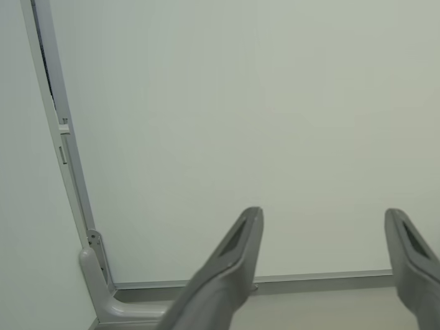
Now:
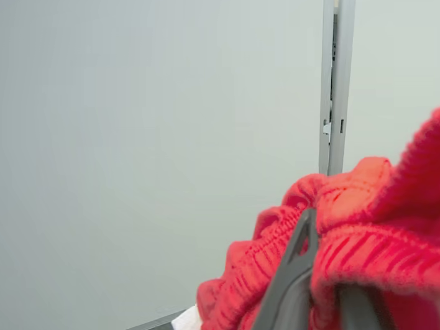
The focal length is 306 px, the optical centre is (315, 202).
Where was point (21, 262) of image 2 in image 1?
[230, 207]
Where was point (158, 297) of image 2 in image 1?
[307, 258]
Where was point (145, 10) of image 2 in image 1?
[346, 33]
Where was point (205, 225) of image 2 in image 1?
[354, 208]
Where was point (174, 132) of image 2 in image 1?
[348, 129]
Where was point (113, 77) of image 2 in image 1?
[315, 83]
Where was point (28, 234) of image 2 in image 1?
[239, 189]
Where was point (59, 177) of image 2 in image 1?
[266, 152]
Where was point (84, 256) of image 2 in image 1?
[268, 213]
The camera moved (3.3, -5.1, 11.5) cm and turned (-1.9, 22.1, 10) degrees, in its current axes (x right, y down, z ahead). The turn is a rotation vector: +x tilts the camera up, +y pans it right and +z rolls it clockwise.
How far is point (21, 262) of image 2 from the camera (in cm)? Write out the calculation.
Same point in image 1: (230, 207)
Lens distortion: too large to triangulate
Depth by eye ≈ 49.0 cm
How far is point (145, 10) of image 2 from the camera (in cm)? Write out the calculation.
Same point in image 1: (346, 33)
Lens distortion: too large to triangulate
Depth by eye ≈ 47.1 cm
